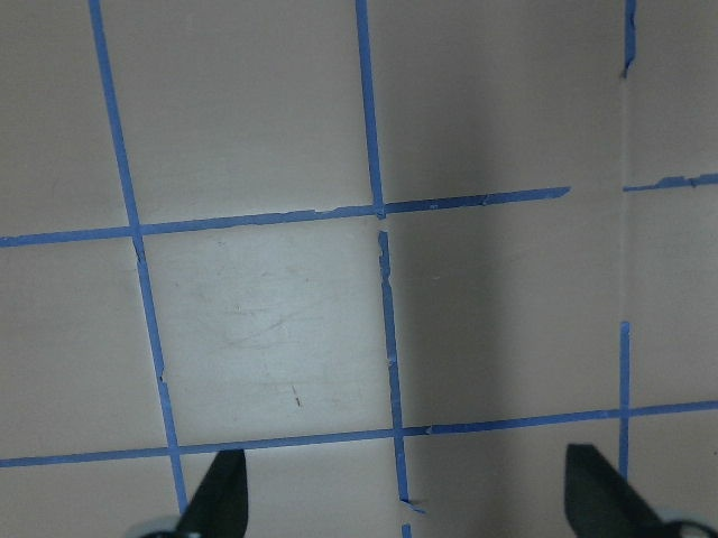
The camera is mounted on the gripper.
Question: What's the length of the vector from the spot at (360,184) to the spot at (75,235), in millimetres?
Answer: 287

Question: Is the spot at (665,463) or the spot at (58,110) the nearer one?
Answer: spot at (58,110)

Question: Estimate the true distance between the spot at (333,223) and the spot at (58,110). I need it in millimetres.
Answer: 280

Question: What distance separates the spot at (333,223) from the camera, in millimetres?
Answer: 514

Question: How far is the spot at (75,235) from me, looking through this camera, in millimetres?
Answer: 515

